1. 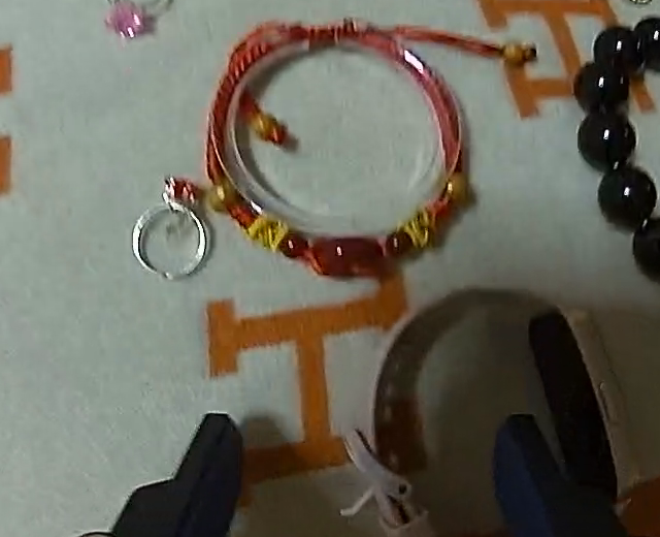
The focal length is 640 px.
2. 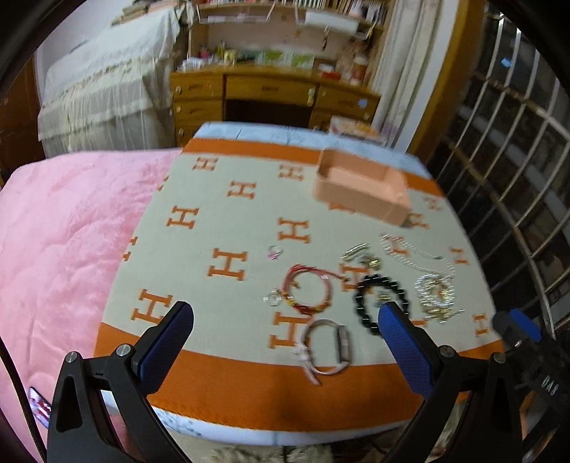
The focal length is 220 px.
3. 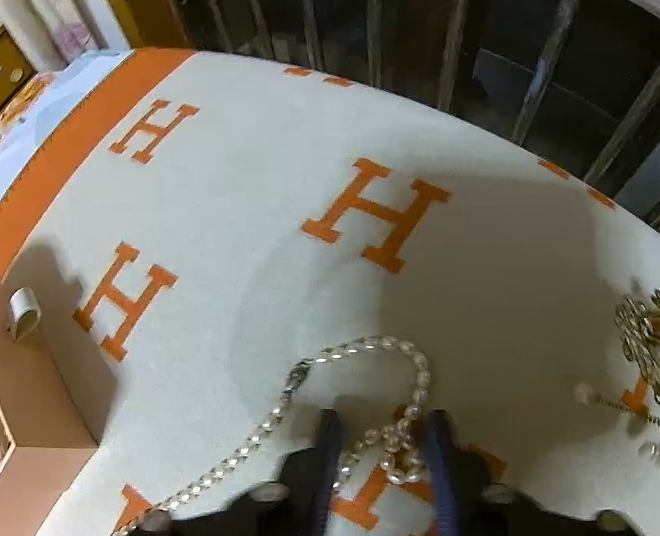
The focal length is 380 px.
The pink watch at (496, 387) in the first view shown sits 0.139 metres from the camera.
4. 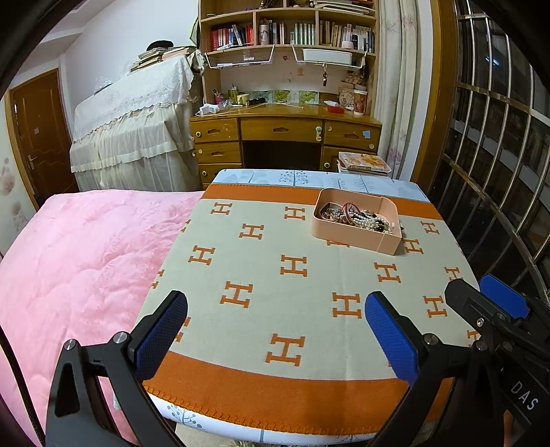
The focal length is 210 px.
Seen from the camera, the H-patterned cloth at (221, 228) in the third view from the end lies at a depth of 0.320 metres.
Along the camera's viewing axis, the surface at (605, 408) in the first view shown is 0.121 metres out.
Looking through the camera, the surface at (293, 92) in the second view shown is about 0.966 metres away.
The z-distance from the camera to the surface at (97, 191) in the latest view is 0.883 metres.
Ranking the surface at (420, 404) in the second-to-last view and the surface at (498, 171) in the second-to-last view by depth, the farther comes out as the surface at (498, 171) in the second-to-last view.
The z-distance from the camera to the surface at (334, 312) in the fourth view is 0.295 metres.
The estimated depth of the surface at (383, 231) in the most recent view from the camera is 0.397 metres.
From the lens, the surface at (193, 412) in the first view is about 0.132 metres away.
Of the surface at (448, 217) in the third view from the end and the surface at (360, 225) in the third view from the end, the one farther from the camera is the surface at (448, 217) in the third view from the end.
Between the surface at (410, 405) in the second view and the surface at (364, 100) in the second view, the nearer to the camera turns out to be the surface at (410, 405) in the second view.
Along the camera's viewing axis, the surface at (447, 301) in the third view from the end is 0.282 metres out.
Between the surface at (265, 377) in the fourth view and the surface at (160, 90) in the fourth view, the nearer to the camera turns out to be the surface at (265, 377) in the fourth view.
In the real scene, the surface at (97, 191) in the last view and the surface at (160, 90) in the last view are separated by 0.795 metres, point to point.
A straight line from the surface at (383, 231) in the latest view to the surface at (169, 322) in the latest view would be 0.419 metres long.
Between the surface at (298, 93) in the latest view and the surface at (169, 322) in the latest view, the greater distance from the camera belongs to the surface at (298, 93) in the latest view.
